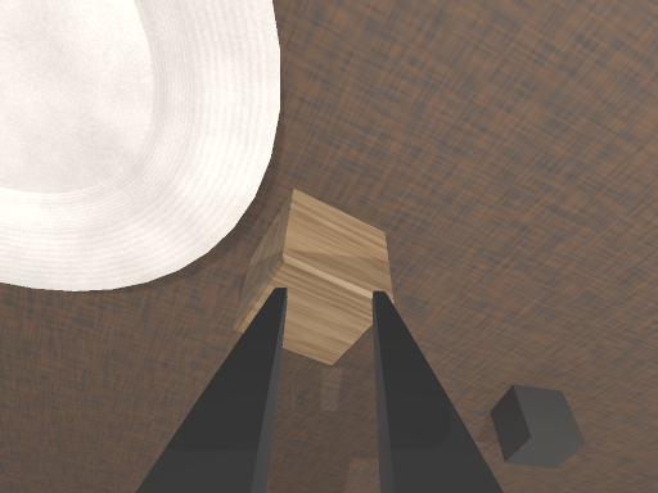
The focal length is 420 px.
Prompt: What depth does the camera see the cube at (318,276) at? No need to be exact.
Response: 129 millimeters

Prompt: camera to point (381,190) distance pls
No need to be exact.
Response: 156 millimeters

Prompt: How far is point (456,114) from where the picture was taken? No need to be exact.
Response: 137 millimeters

